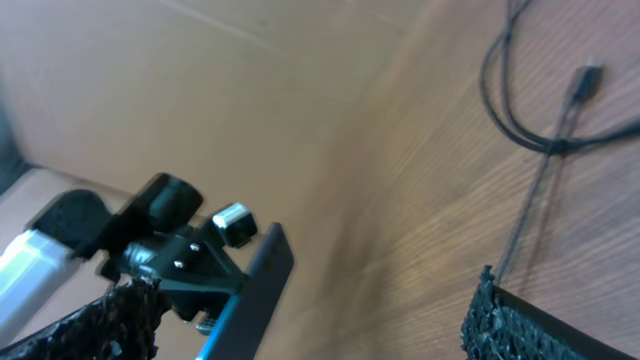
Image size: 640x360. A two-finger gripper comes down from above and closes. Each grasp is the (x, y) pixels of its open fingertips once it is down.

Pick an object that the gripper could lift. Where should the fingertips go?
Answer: [[562, 90], [617, 74]]

